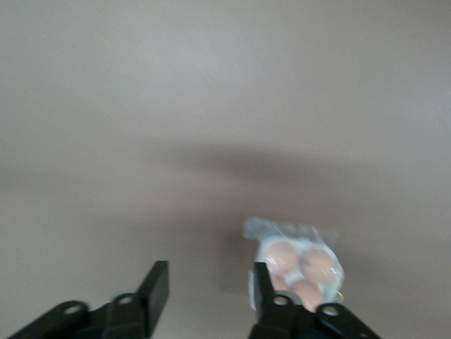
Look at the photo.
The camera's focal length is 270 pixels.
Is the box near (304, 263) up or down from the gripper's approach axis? down
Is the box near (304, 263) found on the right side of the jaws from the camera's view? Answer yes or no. yes
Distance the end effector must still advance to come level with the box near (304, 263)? 17.5cm
